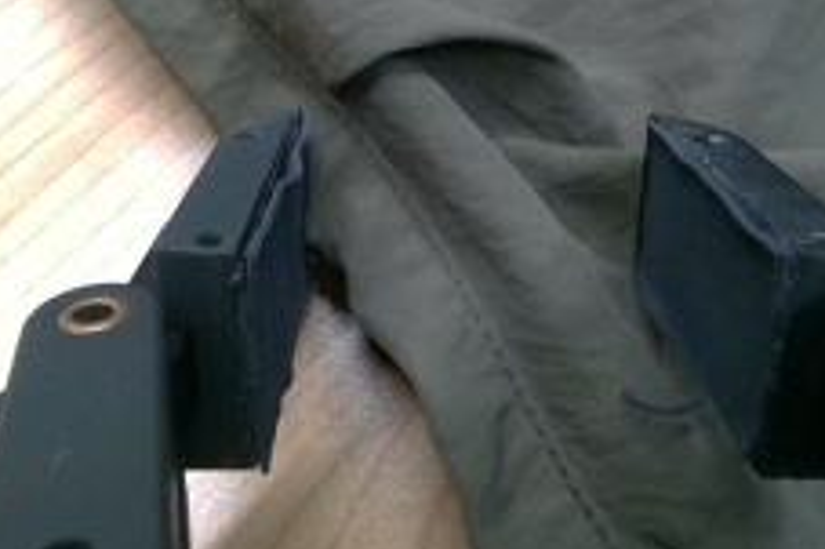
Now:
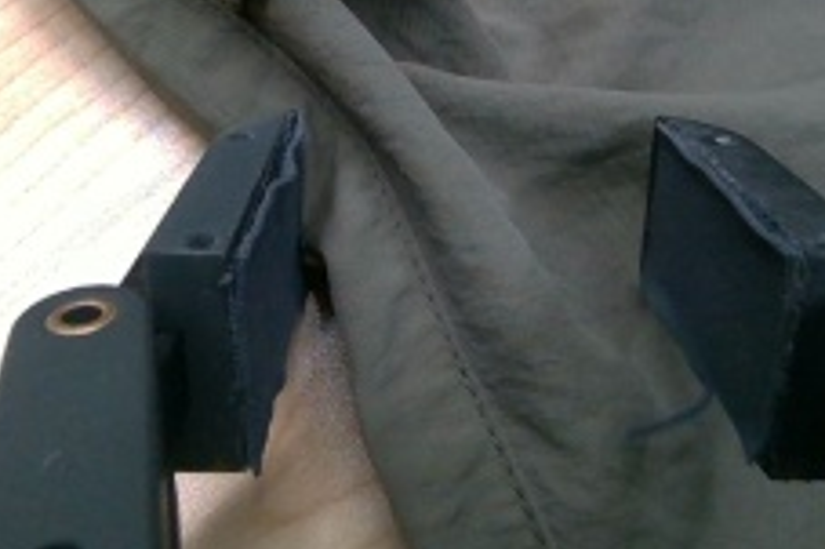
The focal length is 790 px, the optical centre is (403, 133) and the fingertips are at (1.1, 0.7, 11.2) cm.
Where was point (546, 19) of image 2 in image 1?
[655, 71]
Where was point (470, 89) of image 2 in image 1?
[582, 163]
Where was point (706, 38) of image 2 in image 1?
[824, 88]
